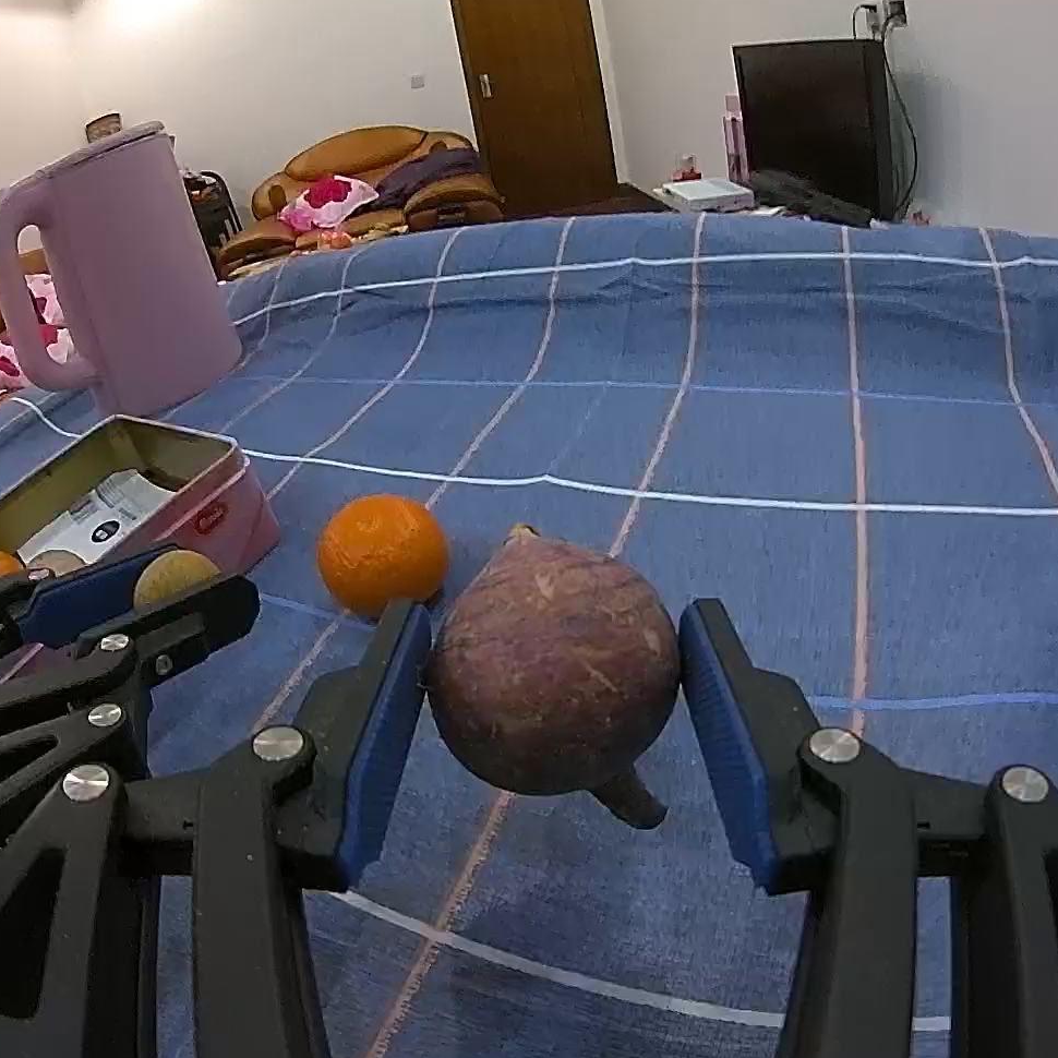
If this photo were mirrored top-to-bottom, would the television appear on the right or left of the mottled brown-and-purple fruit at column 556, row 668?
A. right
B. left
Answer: A.
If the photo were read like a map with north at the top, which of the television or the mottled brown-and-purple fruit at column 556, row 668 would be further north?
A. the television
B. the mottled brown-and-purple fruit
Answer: A.
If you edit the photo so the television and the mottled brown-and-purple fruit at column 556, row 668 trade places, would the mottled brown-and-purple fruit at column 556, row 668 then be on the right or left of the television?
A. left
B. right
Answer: B.
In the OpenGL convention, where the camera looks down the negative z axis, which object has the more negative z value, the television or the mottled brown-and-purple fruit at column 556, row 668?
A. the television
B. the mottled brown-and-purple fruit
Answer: A.
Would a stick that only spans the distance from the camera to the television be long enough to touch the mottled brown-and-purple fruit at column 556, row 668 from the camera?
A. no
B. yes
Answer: B.
